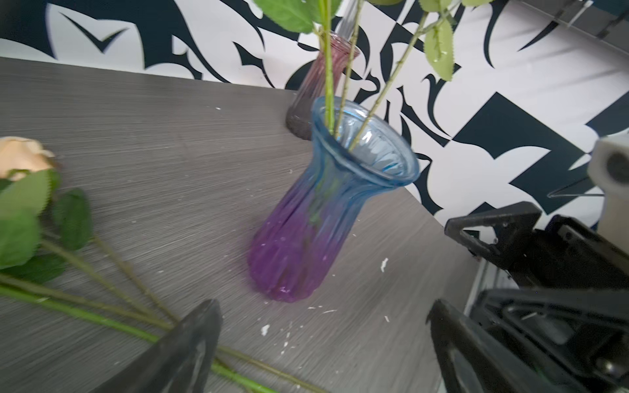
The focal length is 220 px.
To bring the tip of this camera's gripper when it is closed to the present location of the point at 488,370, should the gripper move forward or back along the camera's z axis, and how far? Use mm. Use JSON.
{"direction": "back", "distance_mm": 30}

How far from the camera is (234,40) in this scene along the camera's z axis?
0.56 metres

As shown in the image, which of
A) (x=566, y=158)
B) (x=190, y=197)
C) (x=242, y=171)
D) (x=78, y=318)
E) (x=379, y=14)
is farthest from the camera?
(x=379, y=14)

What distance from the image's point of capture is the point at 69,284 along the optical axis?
8.19 inches

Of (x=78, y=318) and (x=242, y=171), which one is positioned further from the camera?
(x=242, y=171)

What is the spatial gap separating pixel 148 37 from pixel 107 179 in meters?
0.33

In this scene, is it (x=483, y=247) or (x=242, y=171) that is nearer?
(x=483, y=247)

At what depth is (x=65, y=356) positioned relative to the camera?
0.593ft

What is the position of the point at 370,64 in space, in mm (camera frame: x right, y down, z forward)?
(155, -373, 710)

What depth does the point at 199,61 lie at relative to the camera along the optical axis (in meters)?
0.53

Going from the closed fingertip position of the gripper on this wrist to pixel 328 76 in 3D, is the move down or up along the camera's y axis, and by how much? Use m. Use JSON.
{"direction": "up", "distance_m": 0.133}

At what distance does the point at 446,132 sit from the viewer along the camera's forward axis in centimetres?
60.6

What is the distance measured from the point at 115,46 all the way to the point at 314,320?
58.9 cm

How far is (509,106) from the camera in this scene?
1.670 feet

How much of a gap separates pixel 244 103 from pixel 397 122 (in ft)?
1.48

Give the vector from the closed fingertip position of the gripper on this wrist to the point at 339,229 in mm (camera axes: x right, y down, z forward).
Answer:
(17, -14, 116)

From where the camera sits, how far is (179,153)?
0.36 meters

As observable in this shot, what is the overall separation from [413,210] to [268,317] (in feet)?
1.47

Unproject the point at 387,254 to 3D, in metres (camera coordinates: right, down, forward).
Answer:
(0.126, 0.121, 0.427)

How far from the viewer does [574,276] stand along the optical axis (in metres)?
0.17

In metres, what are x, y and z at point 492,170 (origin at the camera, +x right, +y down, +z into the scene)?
(0.429, -0.040, 0.554)

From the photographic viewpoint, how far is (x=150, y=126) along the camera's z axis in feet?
1.21

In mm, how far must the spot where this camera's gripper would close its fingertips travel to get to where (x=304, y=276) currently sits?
153

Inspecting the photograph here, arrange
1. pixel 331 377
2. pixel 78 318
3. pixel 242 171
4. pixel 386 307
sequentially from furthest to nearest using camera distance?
1. pixel 242 171
2. pixel 386 307
3. pixel 331 377
4. pixel 78 318

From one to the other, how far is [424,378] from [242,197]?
1.181ft

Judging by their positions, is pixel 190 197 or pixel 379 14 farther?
pixel 379 14

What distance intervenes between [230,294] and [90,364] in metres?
0.12
